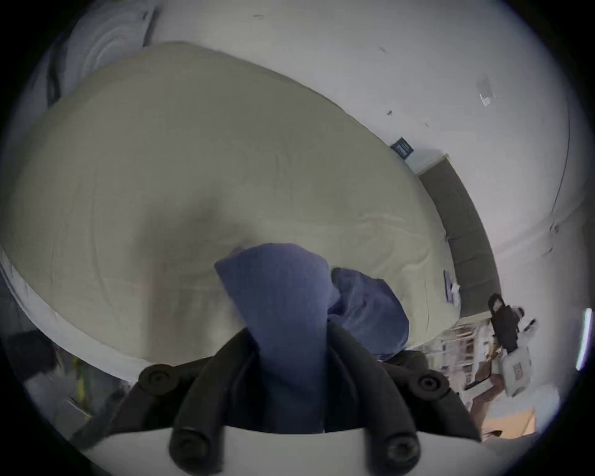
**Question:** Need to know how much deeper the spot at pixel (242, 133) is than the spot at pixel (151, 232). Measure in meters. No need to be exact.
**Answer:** 0.14

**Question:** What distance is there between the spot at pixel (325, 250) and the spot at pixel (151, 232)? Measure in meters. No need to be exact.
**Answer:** 0.28

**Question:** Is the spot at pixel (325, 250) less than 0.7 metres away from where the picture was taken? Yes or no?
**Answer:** yes

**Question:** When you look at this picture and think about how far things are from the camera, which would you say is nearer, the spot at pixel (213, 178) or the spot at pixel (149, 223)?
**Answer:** spot at pixel (149, 223)

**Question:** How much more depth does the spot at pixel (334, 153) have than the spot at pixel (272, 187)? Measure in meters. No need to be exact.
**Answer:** 0.18

